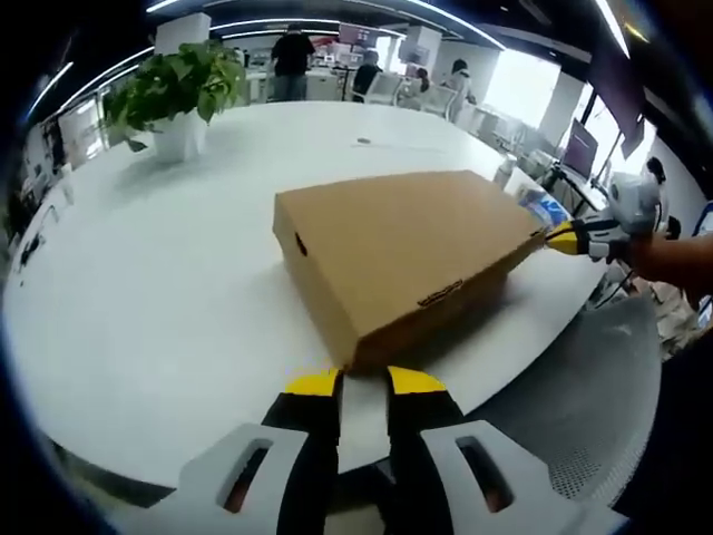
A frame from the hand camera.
Tell me the distance from the camera to the spot at 323,258. [cm] Number only.
=> 16.4
Tell me the distance from the camera to the spot at 286,158. [cm] Number only.
=> 44.0
Tell me the distance from the camera to the spot at 383,140. [cm] Number only.
=> 59.6
Tell me the distance from the camera to the spot at 358,324. [cm] Number only.
=> 13.5
Tell me the distance from the camera to the spot at 235,174. [cm] Number only.
=> 38.0
Tell me the distance from the camera to the spot at 515,223. [cm] Number only.
=> 23.6
is the spot at 311,105 closer than 40 centimeters to the camera
=> no
Measure the spot at 323,258 to the spot at 358,324, straight line. [cm] Number only.
=> 5.6
